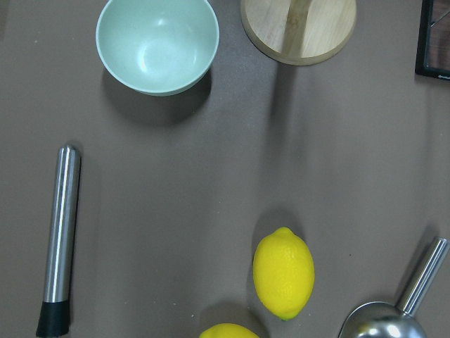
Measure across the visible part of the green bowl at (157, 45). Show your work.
True size ≈ 12.8 cm
Opposite edges: (97, 47), (216, 47)
Size in pixels = 216 − 97 = 119 px
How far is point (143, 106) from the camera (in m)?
0.400
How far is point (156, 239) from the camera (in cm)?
37.9
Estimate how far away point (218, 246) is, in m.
0.380
